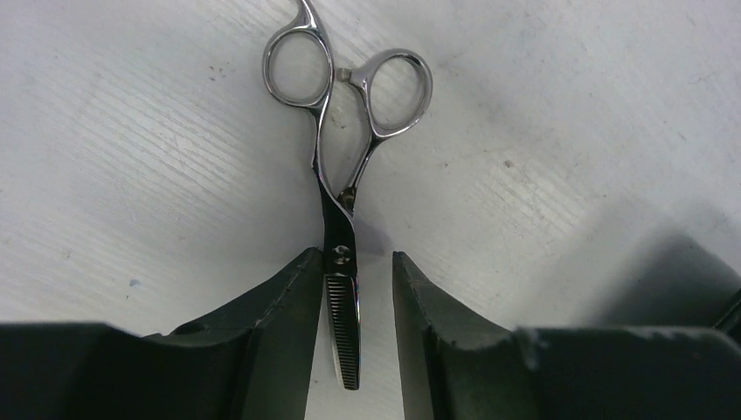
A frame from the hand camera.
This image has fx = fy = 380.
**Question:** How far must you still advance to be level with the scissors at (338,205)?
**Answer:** approximately 1.1 cm

